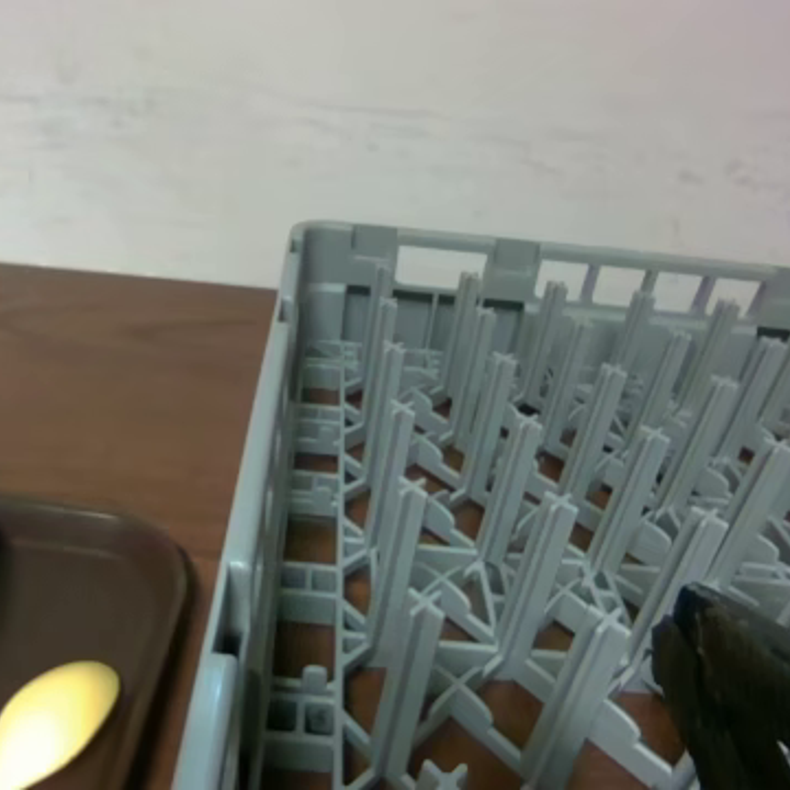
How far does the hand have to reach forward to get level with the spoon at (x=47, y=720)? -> 10.8 centimetres.
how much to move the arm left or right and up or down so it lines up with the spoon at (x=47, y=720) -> 9.1 centimetres left; 13.9 centimetres down.
